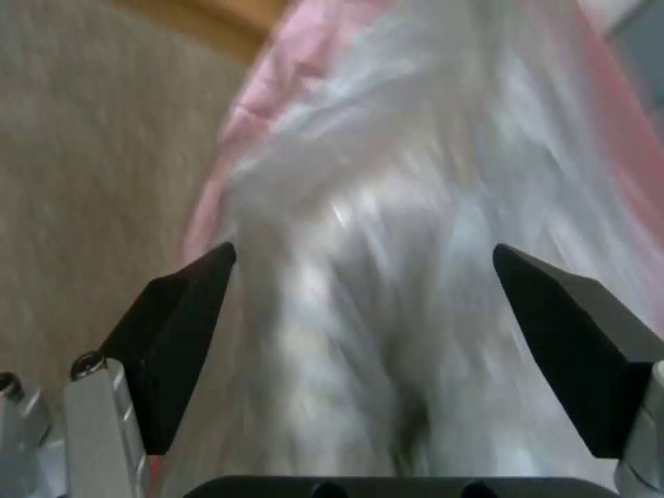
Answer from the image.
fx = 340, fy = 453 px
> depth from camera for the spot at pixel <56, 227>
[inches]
About 13.0 in.
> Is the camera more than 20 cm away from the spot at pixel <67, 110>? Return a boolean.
true
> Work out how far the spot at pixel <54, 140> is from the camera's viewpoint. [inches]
Its depth is about 13.8 in.
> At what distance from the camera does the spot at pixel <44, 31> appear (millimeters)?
It's 375 mm away.
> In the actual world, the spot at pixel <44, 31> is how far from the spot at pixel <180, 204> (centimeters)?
Straight line: 20.3 cm.
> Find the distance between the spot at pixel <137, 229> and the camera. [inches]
Maybe 14.4 in.
